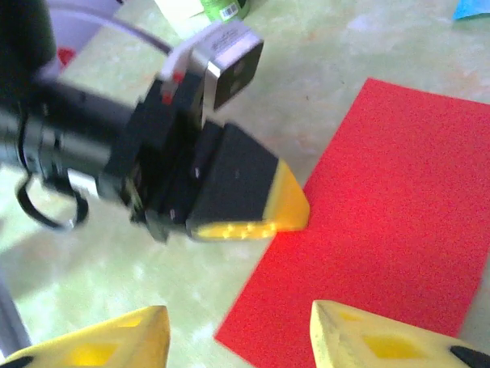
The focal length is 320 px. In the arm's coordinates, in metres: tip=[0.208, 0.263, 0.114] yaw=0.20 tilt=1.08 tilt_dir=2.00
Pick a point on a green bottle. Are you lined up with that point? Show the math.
Green bottle: pixel (234, 12)
Spot straight below the gripper: (311, 355)
Error right in the image ≈ -0.031 m
Error up in the image ≈ 0.354 m
Image right, in the arm's axes = (cos(yaw), sin(yaw)) = (cos(0.20), sin(0.20)) = (0.980, 0.199)
Image up, in the arm's axes = (-sin(yaw), cos(yaw)) = (-0.199, 0.980)
Move = error right × image right + error up × image up = -0.031 × (0.980, 0.199) + 0.354 × (-0.199, 0.980) = (-0.101, 0.341) m
Target = tip + move = (0.208, 0.263) + (-0.101, 0.341) = (0.107, 0.604) m
Length of the move = √((-0.101)² + 0.341²) = 0.356 m
Lined up (within 0.02 m)? 0.356 ≥ 0.02, so no
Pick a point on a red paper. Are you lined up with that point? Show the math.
Red paper: pixel (394, 243)
Spot straight below the gripper: (311, 355)
Error right in the image ≈ 0.055 m
Error up in the image ≈ 0.054 m
Image right, in the arm's axes = (cos(yaw), sin(yaw)) = (cos(0.20), sin(0.20)) = (0.980, 0.199)
Image up, in the arm's axes = (-sin(yaw), cos(yaw)) = (-0.199, 0.980)
Move = error right × image right + error up × image up = 0.055 × (0.980, 0.199) + 0.054 × (-0.199, 0.980) = (0.043, 0.064) m
Target = tip + move = (0.208, 0.263) + (0.043, 0.064) = (0.251, 0.327) m
Length of the move = √(0.043² + 0.064²) = 0.077 m
Lined up (within 0.02 m)? 0.077 ≥ 0.02, so no
